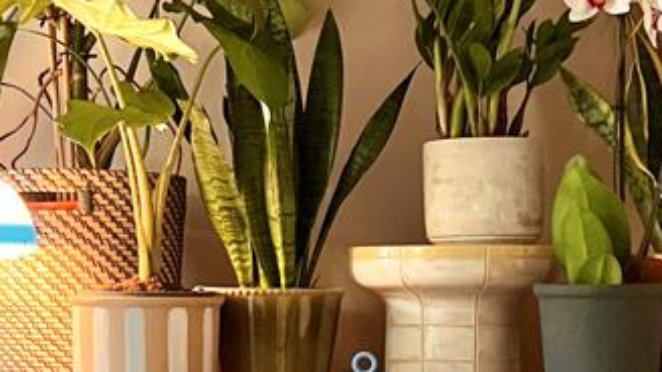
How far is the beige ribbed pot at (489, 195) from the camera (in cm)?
199.9
